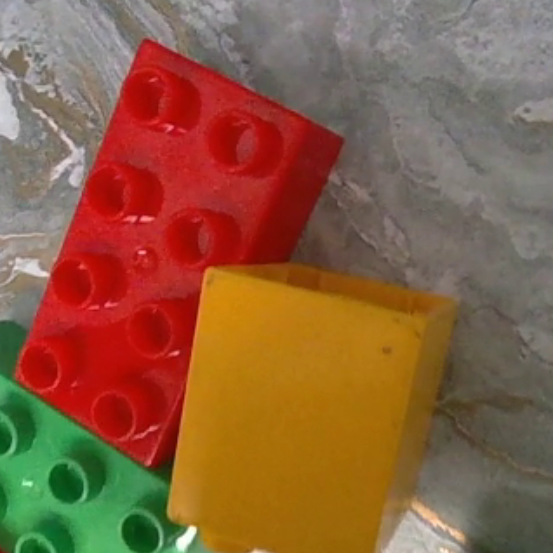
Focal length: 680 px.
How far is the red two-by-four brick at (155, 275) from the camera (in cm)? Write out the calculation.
Real span ≈ 6.2 cm
Endpoints: (84, 424), (245, 88)
Span in pixels = √((245 - 84)² + (424 - 88)²) = 373 px
Distance = focal length · real span / span in pixels = 680 · 6.2 / 373 = 11.3 cm
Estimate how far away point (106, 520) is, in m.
0.12
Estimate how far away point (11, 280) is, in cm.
14.1
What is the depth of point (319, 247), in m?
0.12
